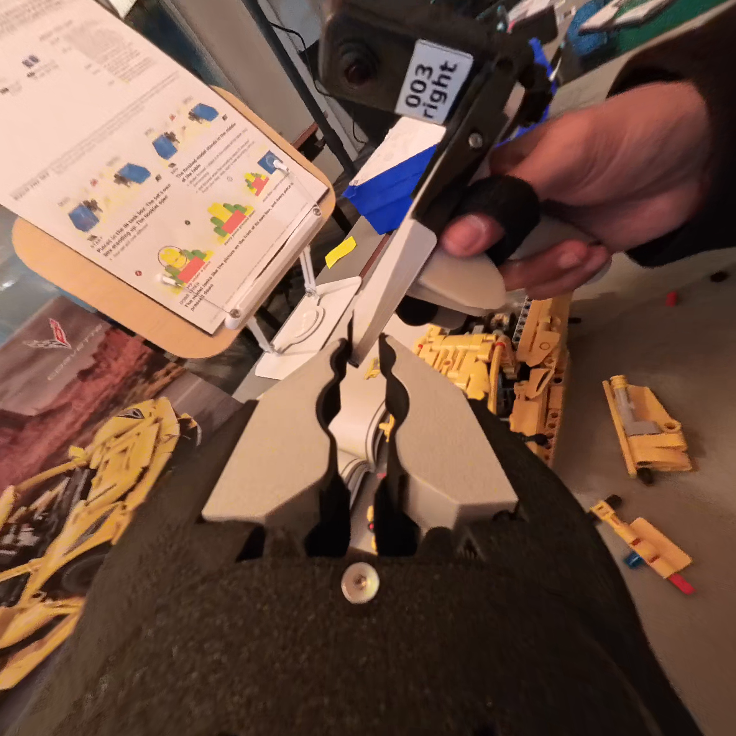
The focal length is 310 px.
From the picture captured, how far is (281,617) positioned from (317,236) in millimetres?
3691

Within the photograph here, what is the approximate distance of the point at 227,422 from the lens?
8.6 centimetres

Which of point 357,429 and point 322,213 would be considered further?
point 322,213

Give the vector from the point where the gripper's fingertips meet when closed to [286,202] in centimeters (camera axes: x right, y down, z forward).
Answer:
(-11.4, -21.9, 28.3)

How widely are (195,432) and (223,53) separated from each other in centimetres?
488.0

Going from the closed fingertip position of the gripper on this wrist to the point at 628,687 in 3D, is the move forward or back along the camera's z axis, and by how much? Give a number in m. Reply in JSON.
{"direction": "back", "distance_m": 0.113}

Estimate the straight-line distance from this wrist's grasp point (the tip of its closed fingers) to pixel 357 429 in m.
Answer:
0.16

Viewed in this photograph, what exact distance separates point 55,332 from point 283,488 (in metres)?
0.38

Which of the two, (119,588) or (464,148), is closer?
(119,588)

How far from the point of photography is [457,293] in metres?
0.14

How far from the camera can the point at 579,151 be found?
0.13m

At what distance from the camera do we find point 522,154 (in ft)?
0.46

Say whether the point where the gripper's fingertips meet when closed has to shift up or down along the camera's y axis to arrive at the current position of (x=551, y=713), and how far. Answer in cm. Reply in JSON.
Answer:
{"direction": "down", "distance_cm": 5.7}

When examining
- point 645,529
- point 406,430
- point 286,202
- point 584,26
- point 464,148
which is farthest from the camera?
point 584,26

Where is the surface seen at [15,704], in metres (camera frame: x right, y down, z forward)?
(-0.300, 0.286, 0.262)

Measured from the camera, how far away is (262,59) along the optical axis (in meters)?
3.60

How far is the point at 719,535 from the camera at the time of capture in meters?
0.15

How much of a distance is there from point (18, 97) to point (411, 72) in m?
0.46

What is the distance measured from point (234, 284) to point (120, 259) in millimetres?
119

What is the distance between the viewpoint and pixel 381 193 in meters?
0.52

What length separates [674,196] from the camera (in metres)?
0.14

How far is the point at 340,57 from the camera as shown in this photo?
157mm

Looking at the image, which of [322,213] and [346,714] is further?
[322,213]

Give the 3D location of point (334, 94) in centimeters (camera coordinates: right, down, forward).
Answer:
(-1.9, -15.8, 17.9)

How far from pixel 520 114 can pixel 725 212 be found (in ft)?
0.36

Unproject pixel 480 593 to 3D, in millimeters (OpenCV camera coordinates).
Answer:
(18, 35, 49)

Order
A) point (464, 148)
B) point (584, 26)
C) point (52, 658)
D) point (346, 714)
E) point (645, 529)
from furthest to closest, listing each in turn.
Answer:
point (584, 26)
point (52, 658)
point (645, 529)
point (464, 148)
point (346, 714)
